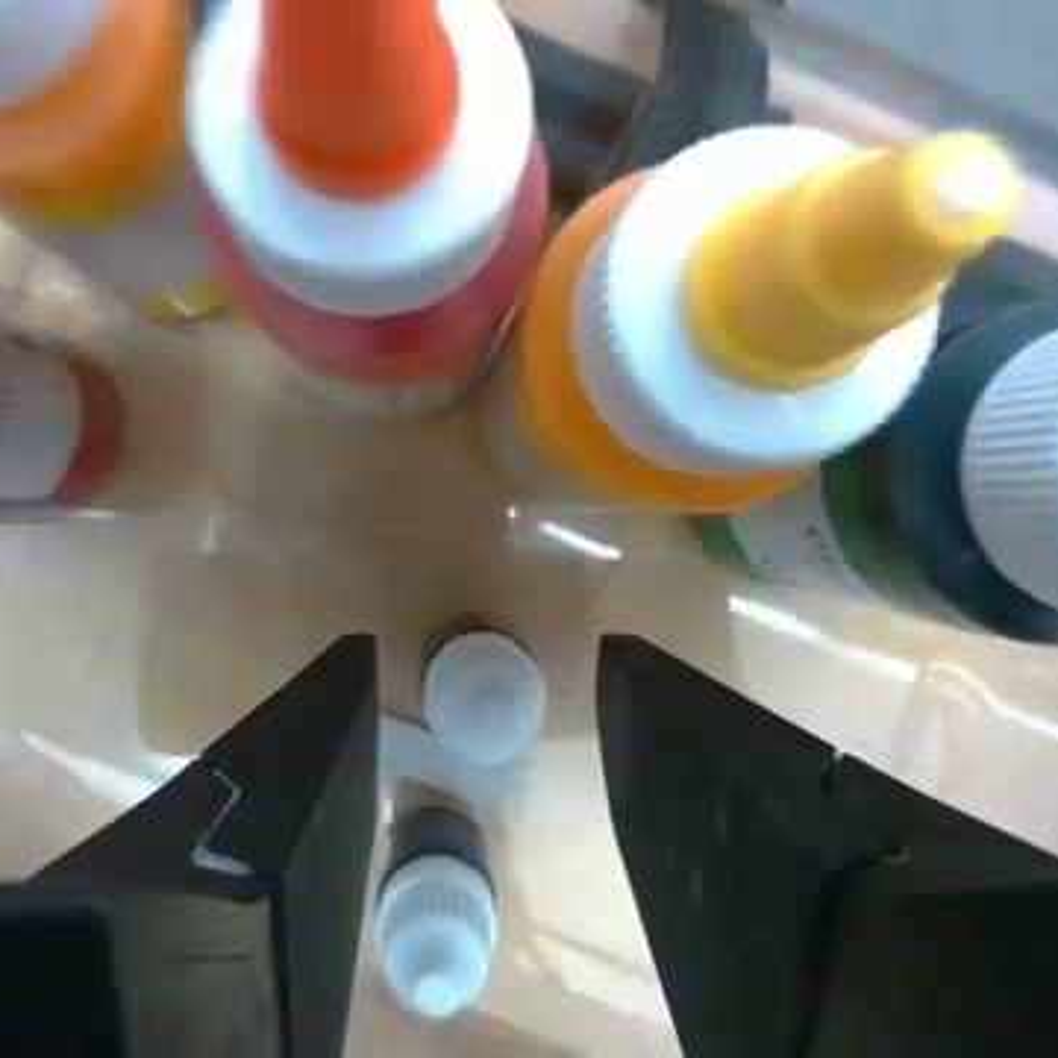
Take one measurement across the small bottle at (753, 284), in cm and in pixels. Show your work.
Real size ≈ 3.5 cm
Endpoints: (746, 507), (759, 128)
Size in the image = √((759 - 746)² + (507 - 128)²) = 379 px
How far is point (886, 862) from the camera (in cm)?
6.1
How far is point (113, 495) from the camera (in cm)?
17.5
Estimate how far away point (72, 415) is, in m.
0.146
